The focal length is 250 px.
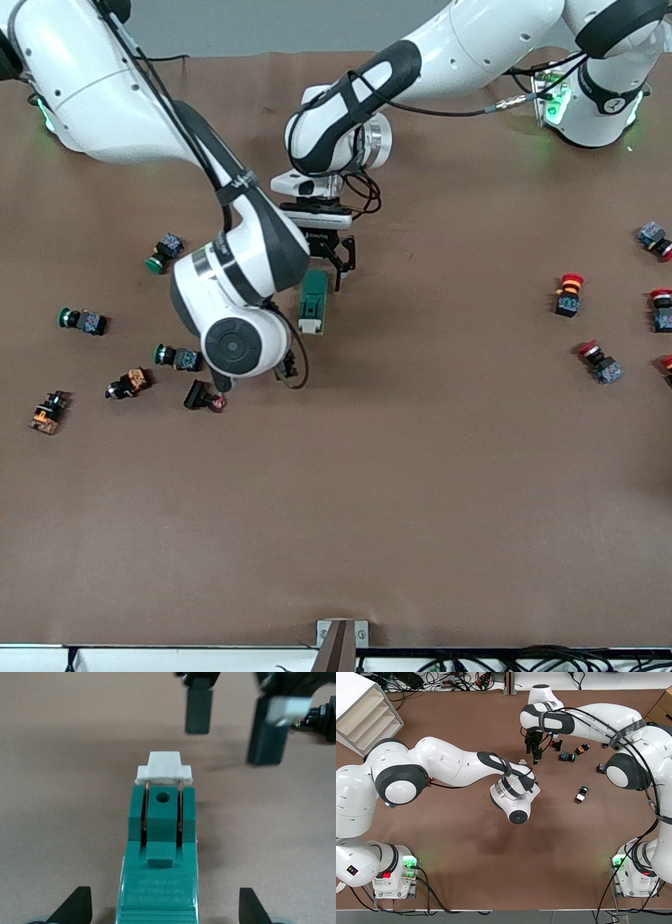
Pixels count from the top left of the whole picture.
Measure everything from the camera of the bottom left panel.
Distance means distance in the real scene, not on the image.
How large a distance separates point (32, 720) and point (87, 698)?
0.246 feet

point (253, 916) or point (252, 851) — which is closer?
point (253, 916)

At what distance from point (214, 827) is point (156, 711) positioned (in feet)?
0.599

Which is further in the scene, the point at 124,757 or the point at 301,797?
the point at 124,757

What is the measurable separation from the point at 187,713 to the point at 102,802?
104mm

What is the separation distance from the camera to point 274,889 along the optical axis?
164 millimetres

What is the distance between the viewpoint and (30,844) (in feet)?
0.611

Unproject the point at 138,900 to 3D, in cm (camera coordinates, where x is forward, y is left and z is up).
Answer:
(13.0, 1.6, -5.4)

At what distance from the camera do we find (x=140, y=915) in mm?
125

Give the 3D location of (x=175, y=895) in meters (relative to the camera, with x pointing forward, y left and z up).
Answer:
(0.131, -0.004, -0.052)

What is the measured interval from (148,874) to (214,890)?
5.2 centimetres

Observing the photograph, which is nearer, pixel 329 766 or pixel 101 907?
pixel 101 907

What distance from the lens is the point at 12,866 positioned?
175 mm

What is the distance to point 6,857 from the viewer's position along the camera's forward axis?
0.179 m

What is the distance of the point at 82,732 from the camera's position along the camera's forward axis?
11.17 inches

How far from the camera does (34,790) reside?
8.77 inches

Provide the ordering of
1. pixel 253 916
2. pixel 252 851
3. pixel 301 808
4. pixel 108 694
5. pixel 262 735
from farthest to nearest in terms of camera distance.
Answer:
1. pixel 108 694
2. pixel 301 808
3. pixel 252 851
4. pixel 262 735
5. pixel 253 916

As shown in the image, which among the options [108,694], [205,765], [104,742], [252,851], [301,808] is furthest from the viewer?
[108,694]

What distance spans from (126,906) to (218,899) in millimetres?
64

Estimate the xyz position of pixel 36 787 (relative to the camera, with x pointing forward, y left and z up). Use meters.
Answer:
(0.225, 0.115, 0.009)

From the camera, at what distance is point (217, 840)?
0.624ft

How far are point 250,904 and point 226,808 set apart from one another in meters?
0.098

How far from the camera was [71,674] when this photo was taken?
1.246 feet
